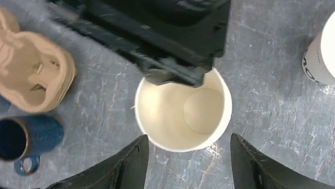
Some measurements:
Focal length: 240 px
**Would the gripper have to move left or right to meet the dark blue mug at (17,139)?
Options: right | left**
left

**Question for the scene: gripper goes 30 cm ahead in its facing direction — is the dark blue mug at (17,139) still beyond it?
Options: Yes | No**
No

